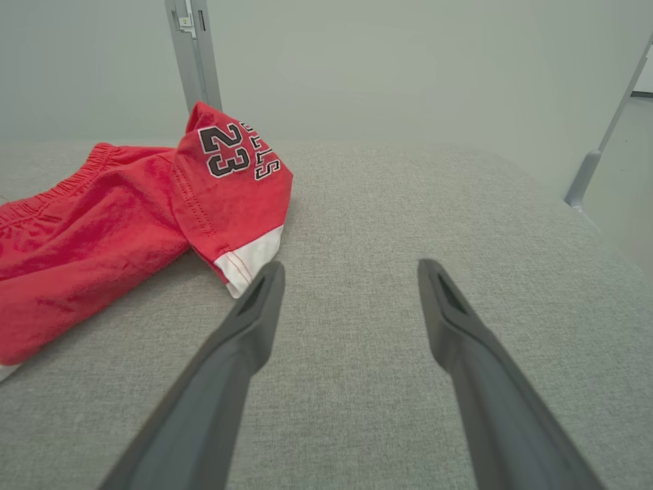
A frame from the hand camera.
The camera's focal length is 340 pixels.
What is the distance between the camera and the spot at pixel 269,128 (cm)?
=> ~78.7 cm
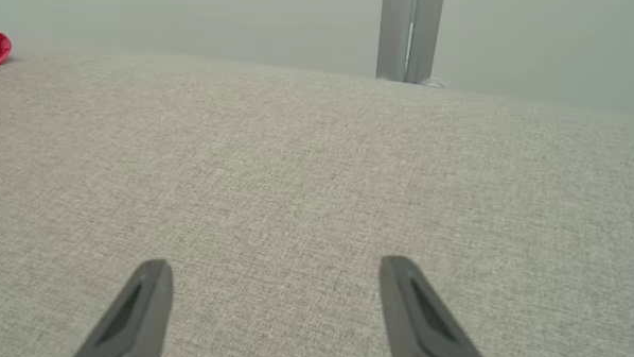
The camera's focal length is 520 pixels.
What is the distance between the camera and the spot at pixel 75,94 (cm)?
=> ~35.3 cm
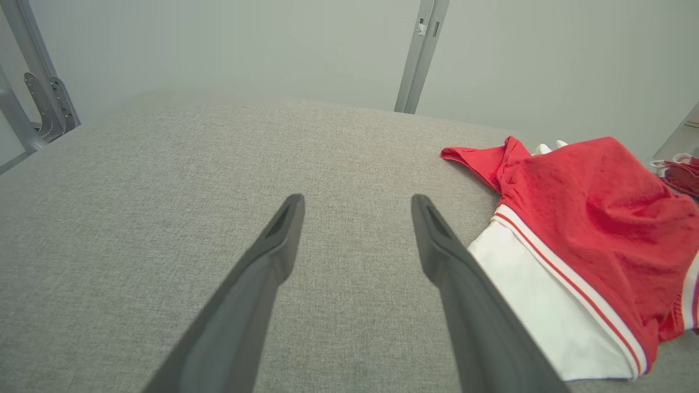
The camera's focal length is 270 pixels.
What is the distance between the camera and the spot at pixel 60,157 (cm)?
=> ~26.1 cm
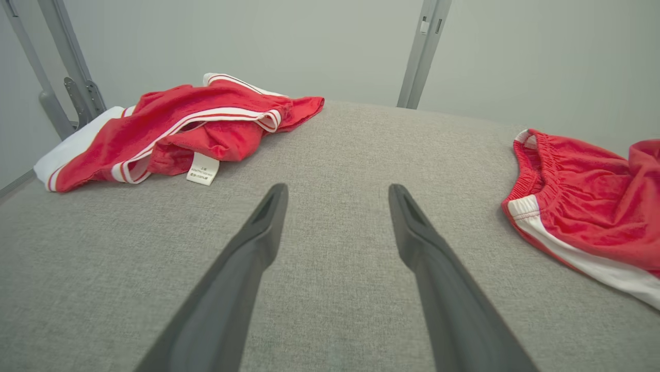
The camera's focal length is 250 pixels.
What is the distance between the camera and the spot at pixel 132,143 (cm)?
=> ~25.0 cm
